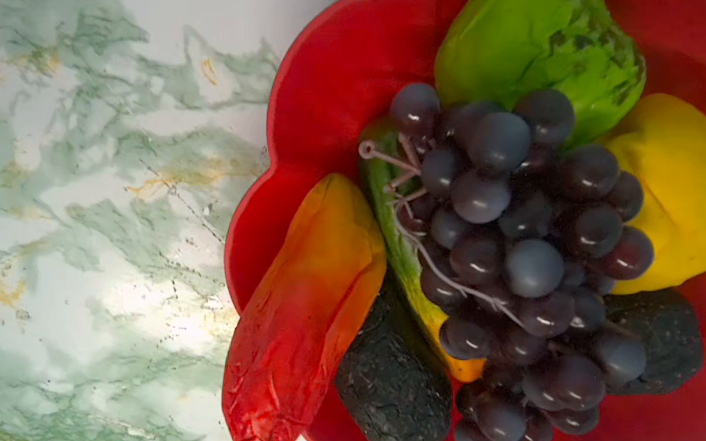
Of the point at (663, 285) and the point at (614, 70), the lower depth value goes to the point at (614, 70).
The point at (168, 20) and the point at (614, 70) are 19.1cm apart.
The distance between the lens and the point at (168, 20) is 24.3cm.
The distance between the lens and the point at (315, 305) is 20.2cm.
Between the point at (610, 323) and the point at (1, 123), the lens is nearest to the point at (610, 323).
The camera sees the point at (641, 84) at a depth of 20.4cm.
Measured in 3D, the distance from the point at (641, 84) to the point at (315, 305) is 13.8cm.
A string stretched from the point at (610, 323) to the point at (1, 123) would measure 30.2cm.
